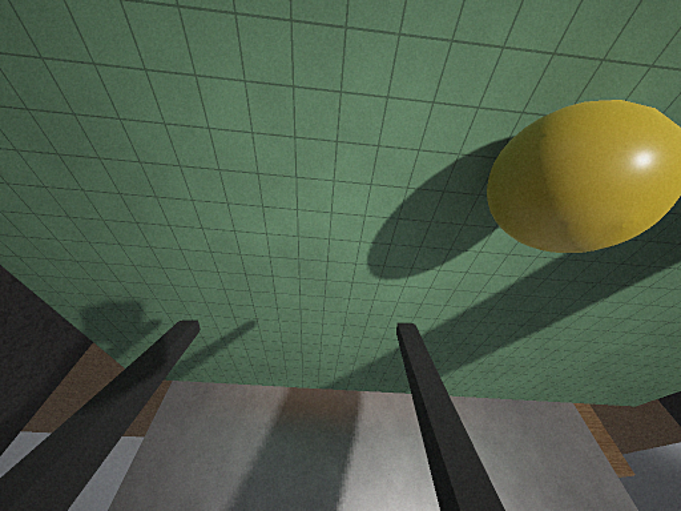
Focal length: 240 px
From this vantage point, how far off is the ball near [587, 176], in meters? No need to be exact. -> 0.09 m
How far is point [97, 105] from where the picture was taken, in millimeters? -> 128 mm
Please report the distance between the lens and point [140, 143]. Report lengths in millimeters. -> 140 mm
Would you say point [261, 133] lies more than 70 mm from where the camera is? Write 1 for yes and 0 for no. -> 1
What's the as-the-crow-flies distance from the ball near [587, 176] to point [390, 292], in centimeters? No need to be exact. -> 16 cm
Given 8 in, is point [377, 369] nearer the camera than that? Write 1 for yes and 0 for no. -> 0
